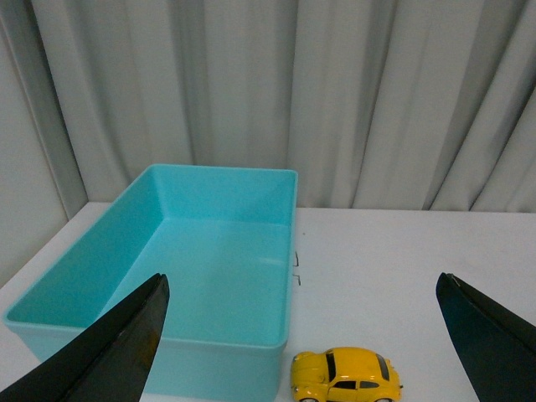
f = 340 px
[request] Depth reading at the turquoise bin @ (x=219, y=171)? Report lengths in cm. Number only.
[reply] 52.5
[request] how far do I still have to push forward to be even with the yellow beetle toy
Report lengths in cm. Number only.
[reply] 10.7
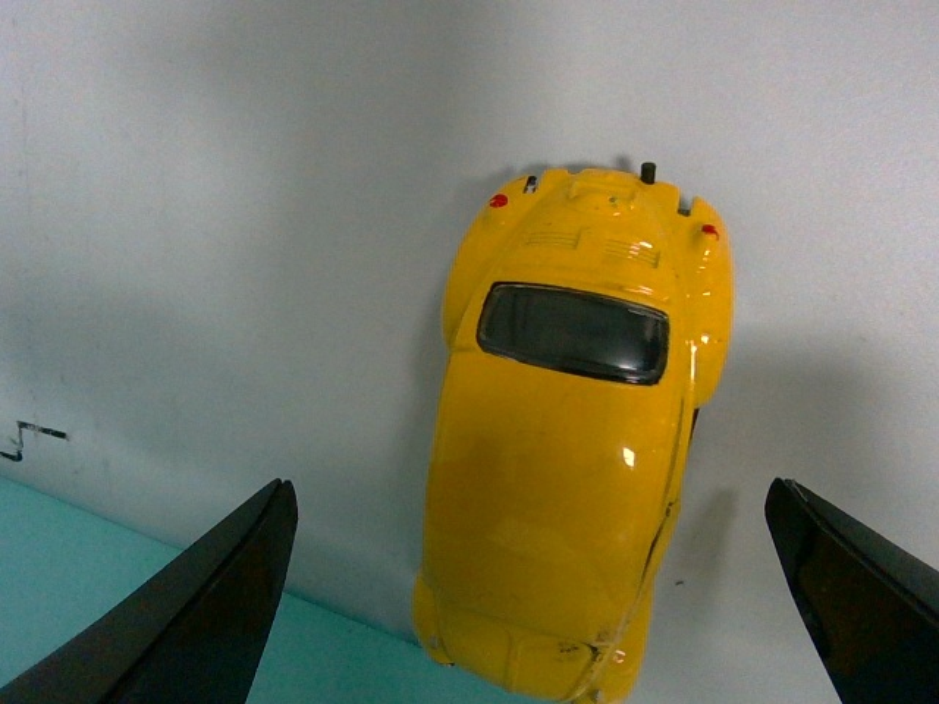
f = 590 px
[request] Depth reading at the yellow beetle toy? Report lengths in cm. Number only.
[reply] 7.9
